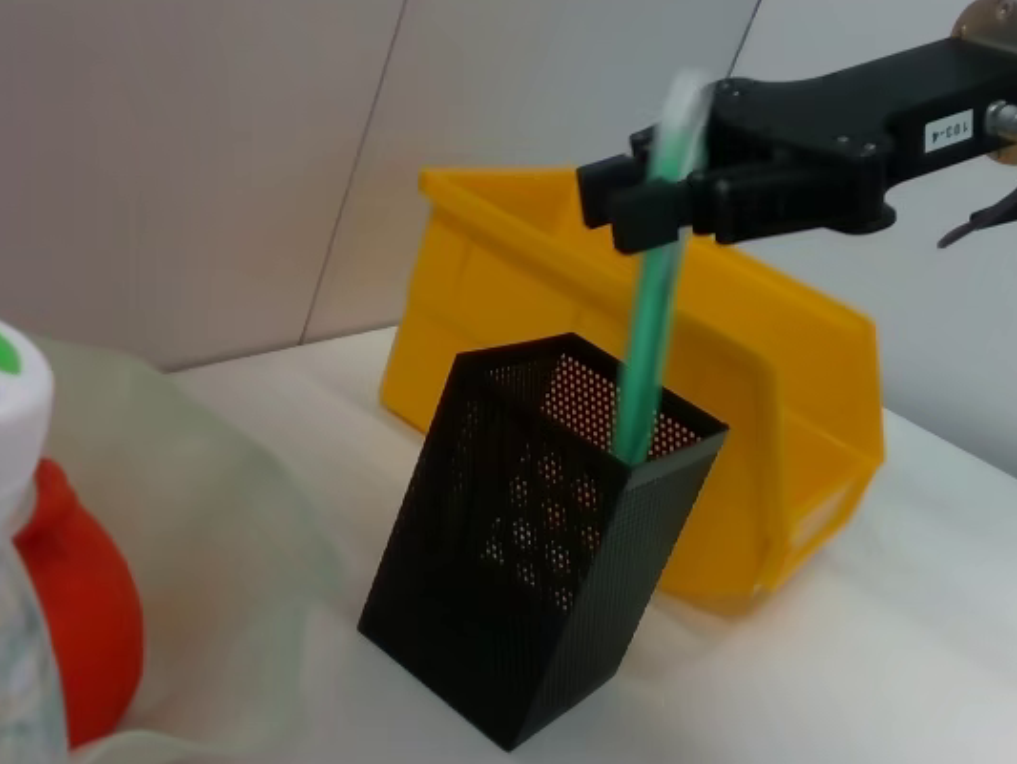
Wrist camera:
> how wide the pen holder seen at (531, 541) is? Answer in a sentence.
Width-wise, the pen holder seen at (531, 541) comes in at 0.094 m.
